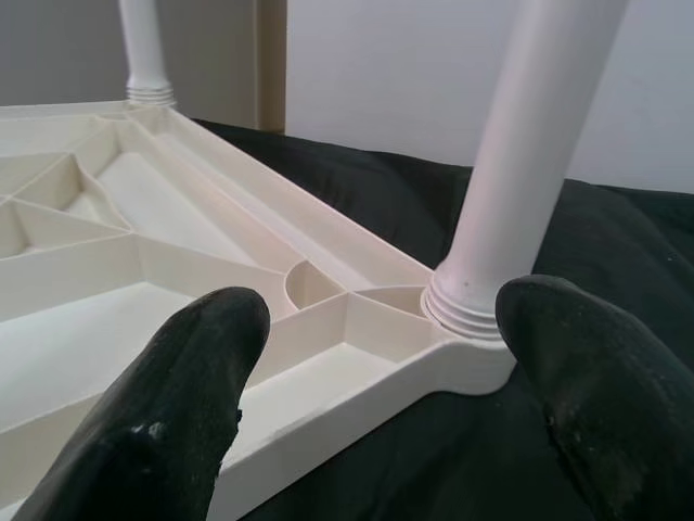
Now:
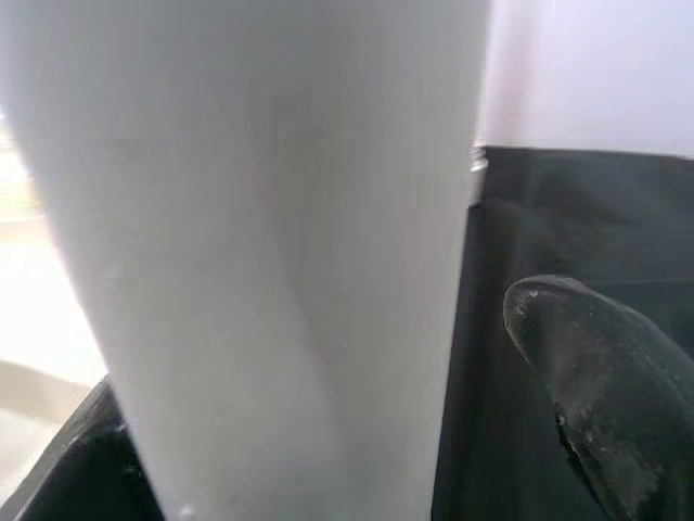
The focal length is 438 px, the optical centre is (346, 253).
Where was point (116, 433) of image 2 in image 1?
on the gripper
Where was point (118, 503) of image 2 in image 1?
on the gripper
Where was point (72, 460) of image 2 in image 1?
on the gripper
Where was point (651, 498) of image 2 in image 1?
on the gripper
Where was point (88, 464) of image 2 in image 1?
on the gripper
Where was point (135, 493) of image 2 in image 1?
on the gripper
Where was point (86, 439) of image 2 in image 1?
on the gripper
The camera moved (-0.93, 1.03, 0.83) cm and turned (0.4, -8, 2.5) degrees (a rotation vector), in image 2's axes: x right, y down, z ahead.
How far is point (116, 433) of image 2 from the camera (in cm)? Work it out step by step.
In image 1: it moves with the camera, so can't triangulate
Estimated depth: about 6.3 cm
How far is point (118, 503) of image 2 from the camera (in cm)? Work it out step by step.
In image 1: it moves with the camera, so can't triangulate
Estimated depth: about 6.5 cm
